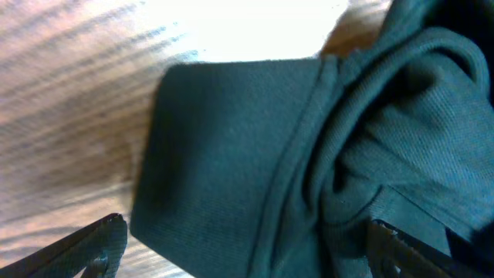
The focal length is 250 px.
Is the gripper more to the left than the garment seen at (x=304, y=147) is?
Yes.

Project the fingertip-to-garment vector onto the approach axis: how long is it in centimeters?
1.9 centimeters along the approach axis.

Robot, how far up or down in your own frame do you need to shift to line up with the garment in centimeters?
That's 2.5 centimeters up, gripper frame.

